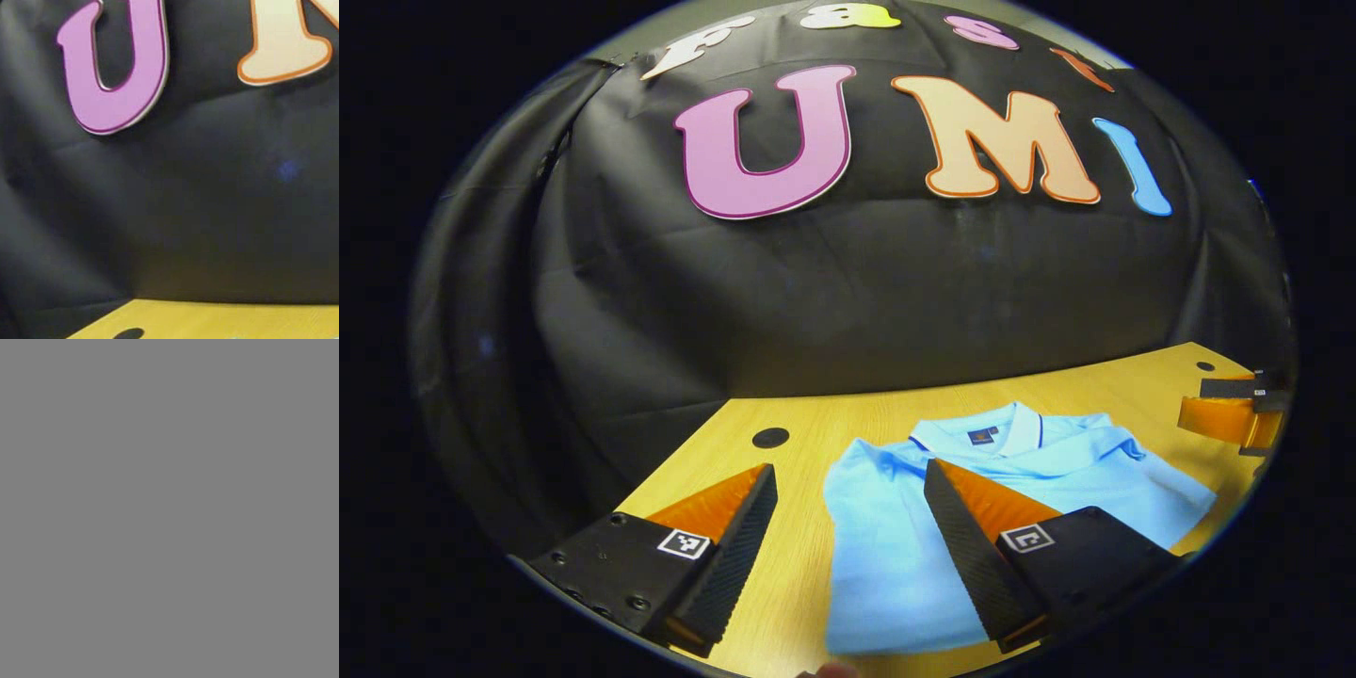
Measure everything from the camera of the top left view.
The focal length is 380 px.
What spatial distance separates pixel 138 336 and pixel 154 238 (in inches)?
6.82

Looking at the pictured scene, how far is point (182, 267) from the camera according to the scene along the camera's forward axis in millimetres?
567

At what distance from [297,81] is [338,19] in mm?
107

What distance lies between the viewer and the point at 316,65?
1.330ft

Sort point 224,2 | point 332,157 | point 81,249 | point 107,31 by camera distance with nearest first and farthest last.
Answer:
point 332,157 → point 224,2 → point 107,31 → point 81,249

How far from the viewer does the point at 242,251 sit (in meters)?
0.497

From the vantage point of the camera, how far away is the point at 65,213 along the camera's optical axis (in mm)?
707

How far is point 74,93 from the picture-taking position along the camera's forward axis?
658mm

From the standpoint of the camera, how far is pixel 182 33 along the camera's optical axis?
52.1 centimetres

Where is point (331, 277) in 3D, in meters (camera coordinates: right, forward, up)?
(0.208, 0.422, -0.160)

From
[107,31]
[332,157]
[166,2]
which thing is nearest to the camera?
[332,157]

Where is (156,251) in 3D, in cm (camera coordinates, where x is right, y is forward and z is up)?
(-2.5, 59.2, -14.6)

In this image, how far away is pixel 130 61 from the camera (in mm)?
576

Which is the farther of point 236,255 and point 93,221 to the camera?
point 93,221

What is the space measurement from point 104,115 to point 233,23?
258 millimetres

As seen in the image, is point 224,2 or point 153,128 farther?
point 153,128

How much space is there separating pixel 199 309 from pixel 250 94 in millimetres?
374

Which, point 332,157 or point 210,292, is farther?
point 210,292

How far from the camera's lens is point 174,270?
1.901ft

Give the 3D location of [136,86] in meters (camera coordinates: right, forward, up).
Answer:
(-0.062, 0.567, 0.146)

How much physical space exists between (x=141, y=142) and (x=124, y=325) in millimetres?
327

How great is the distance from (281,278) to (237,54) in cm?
35.6

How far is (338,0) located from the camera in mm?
387
